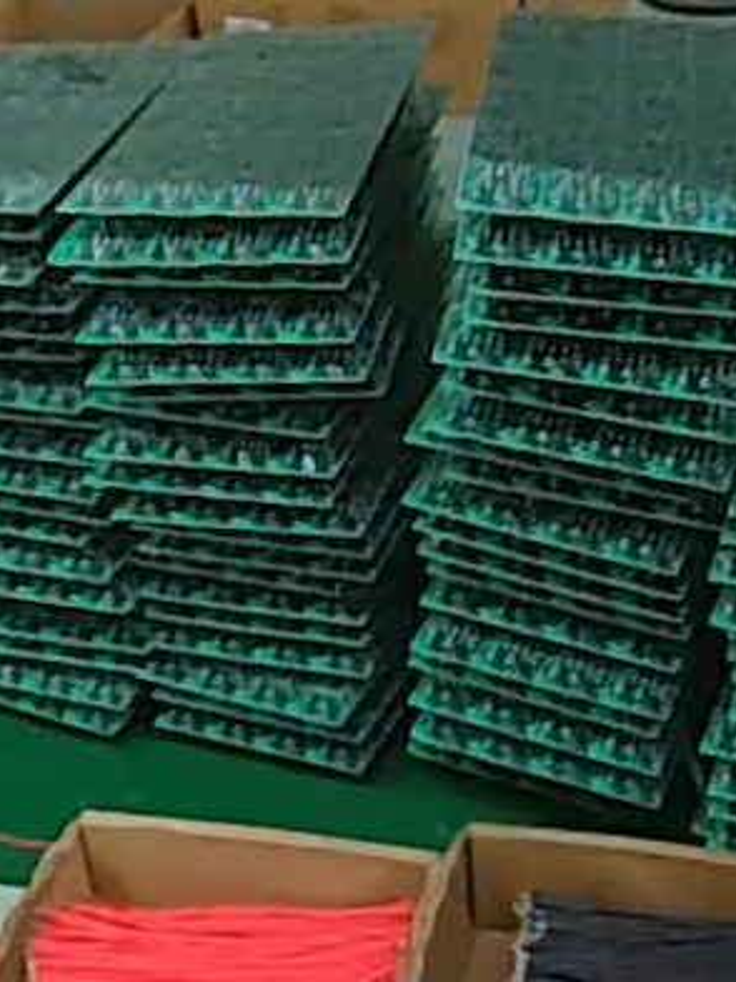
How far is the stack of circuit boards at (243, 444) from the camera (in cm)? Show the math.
Opposite edges: (258, 33), (229, 749)
Real size: about 30.5 cm
Size in the image = sqrt((258 - 229)^2 + (749 - 33)^2) = 717 px
Focal length: about 1650 px
Distance from the camera = focal length * real size / size in the image = 1650 * 30.5 / 717 = 70.2 cm
